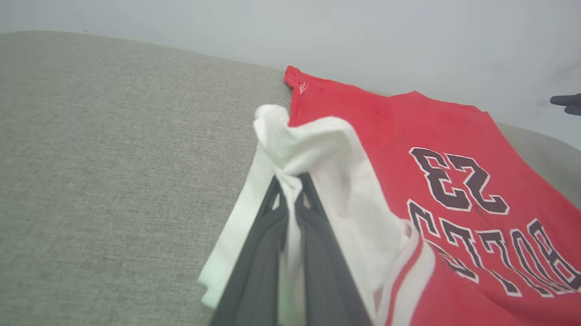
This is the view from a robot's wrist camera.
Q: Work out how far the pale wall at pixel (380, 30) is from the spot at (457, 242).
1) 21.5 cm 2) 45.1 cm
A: 2
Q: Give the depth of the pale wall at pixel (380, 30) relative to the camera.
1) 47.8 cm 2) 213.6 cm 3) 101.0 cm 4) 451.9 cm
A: 1
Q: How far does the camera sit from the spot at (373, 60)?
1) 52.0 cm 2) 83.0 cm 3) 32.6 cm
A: 1
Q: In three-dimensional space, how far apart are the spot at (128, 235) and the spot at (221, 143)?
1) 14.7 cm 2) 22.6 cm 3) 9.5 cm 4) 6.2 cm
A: 3
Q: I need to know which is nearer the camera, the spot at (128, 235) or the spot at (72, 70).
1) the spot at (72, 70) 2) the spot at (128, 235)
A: 2
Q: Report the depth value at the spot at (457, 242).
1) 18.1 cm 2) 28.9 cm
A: 1
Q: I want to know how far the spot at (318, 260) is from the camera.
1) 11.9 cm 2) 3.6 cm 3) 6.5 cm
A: 3
